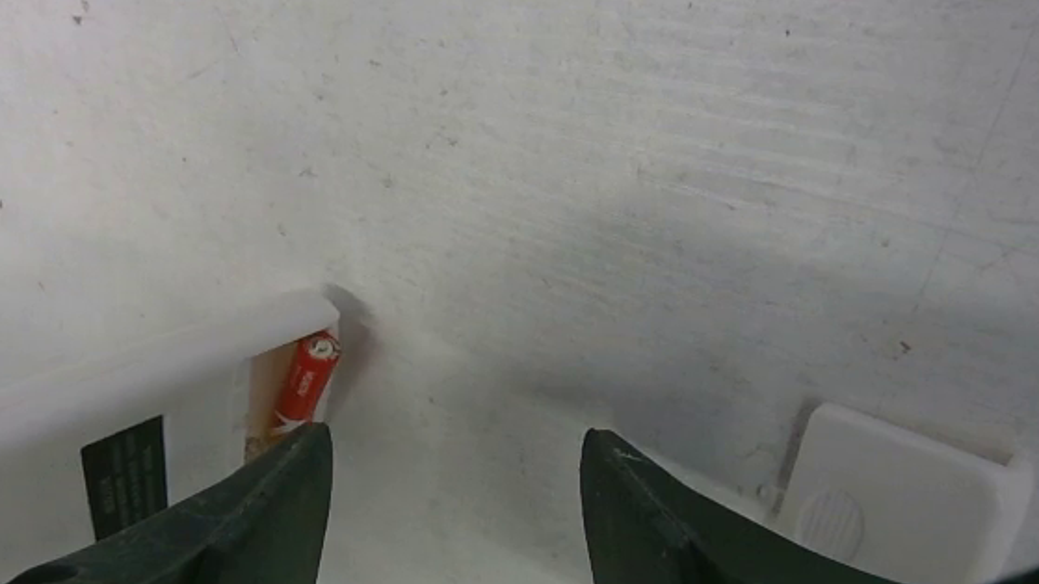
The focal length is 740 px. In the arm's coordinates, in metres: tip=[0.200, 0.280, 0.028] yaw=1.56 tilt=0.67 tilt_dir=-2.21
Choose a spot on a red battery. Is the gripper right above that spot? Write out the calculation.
Red battery: pixel (316, 352)
Going straight down, the gripper lands at: (516, 385)
Gap right in the picture ≈ -0.046 m
Gap up in the picture ≈ 0.003 m
Picture right, in the arm's axes = (cos(yaw), sin(yaw)) = (cos(1.56), sin(1.56)) = (0.011, 1.000)
Picture up, in the arm's axes = (-sin(yaw), cos(yaw)) = (-1.000, 0.011)
Move = gap right × picture right + gap up × picture up = -0.046 × (0.011, 1.000) + 0.003 × (-1.000, 0.011) = (-0.004, -0.046) m
New position = tip + move = (0.200, 0.280) + (-0.004, -0.046) = (0.196, 0.234) m
Distance to move = √((-0.004)² + (-0.046)²) = 0.046 m
Lined up (within 0.02 m)? 0.046 ≥ 0.02, so no
